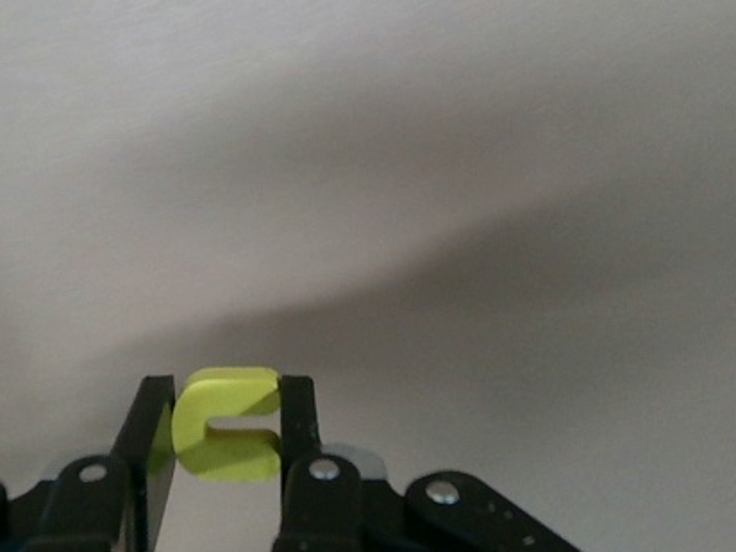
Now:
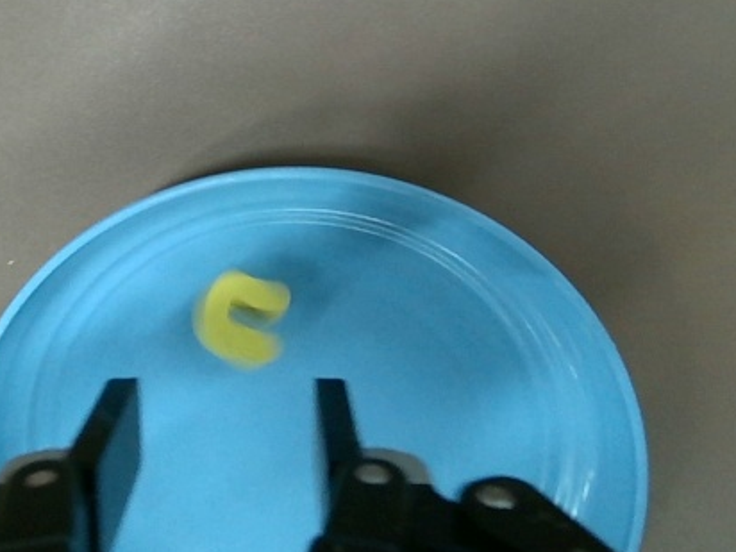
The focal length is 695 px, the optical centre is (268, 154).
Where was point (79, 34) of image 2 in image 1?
out of view
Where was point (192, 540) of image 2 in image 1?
out of view
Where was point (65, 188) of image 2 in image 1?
out of view
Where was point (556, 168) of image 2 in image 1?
out of view
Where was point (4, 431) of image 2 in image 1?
out of view
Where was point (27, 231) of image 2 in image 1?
out of view
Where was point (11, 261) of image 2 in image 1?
out of view
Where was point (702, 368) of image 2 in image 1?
[34, 435]
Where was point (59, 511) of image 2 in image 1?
on the gripper
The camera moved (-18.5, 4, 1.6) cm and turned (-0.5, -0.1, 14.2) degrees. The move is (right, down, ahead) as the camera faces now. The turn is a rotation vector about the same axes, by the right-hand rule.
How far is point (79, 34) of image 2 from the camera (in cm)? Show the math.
Match in image 1: out of view, so can't triangulate
Estimated depth ≈ 20.0 cm
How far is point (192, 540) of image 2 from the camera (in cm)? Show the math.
Match in image 1: out of view, so can't triangulate
Estimated depth ≈ 22.3 cm
